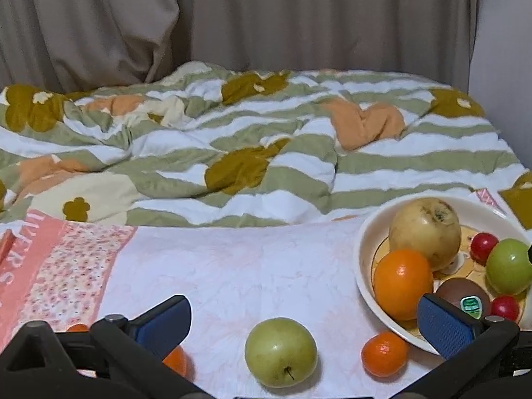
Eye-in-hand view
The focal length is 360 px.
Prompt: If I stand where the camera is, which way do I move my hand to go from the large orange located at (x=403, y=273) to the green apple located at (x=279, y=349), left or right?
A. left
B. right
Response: A

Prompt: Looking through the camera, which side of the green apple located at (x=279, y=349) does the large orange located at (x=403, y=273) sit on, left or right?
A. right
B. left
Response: A

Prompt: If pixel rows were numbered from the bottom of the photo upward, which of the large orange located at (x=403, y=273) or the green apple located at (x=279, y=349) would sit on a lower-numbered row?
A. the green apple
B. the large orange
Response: A

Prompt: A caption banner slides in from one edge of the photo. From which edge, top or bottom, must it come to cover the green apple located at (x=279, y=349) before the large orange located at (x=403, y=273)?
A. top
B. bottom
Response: B

